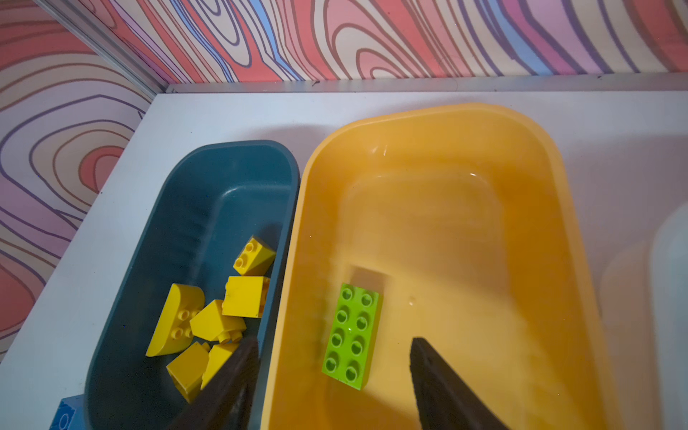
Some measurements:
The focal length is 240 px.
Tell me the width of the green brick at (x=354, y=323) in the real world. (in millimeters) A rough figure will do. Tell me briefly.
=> Looks like 33 mm.
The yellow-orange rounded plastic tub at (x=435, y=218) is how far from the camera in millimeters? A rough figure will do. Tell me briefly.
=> Looks like 207 mm.
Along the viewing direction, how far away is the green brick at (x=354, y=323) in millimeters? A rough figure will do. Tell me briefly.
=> Approximately 181 mm.
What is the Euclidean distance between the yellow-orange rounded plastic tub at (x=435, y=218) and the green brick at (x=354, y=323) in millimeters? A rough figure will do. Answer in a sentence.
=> It's about 106 mm.
